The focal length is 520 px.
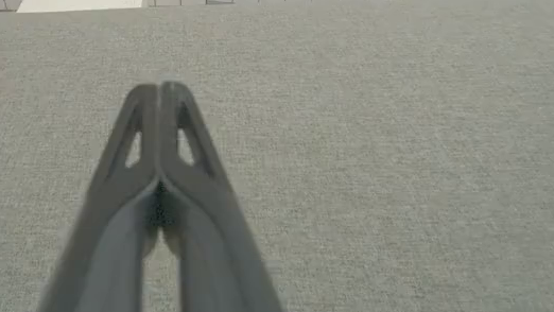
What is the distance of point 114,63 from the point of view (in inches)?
13.84

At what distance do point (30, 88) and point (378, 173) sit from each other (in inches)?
8.75

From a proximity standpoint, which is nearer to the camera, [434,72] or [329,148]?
[329,148]

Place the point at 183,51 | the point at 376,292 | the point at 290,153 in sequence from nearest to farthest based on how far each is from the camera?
the point at 376,292 < the point at 290,153 < the point at 183,51

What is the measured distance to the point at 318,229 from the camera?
0.881 ft

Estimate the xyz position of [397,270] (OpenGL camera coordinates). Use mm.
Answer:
(50, -48, -259)

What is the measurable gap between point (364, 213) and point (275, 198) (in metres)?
0.042

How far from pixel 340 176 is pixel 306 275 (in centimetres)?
6.3

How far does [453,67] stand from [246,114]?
0.147m

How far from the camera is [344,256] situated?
261 mm

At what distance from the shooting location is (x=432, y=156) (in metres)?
0.310

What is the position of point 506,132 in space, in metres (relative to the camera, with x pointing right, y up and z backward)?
(0.125, 0.016, -0.330)

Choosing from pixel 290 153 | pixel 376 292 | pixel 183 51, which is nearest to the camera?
pixel 376 292

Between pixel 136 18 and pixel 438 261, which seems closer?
pixel 438 261

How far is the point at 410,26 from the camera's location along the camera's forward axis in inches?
16.44

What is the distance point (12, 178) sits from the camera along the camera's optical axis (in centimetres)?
26.7

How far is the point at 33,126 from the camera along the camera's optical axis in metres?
0.297

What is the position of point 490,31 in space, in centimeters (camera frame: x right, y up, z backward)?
(15.5, 9.4, -42.1)

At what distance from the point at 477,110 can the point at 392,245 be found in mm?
120

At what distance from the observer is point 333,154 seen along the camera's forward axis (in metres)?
0.305

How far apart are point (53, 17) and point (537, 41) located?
36.8 centimetres

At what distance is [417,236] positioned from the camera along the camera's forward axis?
0.896 feet

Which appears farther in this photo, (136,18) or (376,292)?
(136,18)
